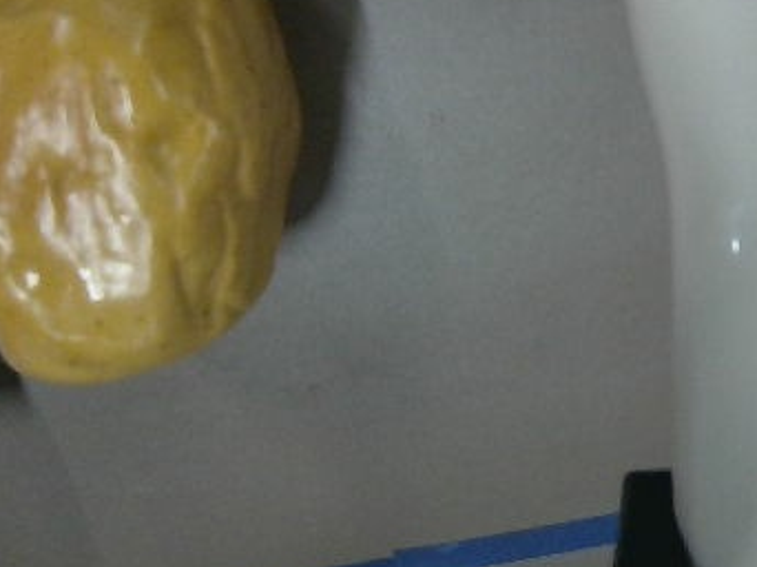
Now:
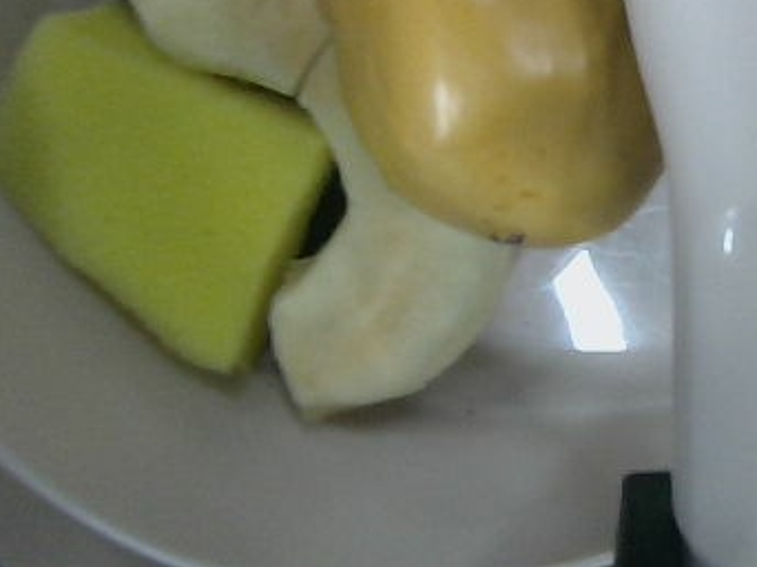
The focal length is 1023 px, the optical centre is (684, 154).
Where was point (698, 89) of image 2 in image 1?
moved
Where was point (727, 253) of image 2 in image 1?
moved
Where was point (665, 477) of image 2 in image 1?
on the gripper
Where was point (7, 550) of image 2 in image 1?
out of view
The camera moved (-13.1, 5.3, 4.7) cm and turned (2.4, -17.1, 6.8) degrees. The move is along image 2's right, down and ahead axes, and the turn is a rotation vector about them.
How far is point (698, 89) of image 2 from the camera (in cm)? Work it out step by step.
Same point in image 1: it moved, so can't triangulate
Depth ≈ 13.0 cm
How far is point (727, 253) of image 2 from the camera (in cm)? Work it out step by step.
Same point in image 1: it moved, so can't triangulate
Depth ≈ 13.2 cm
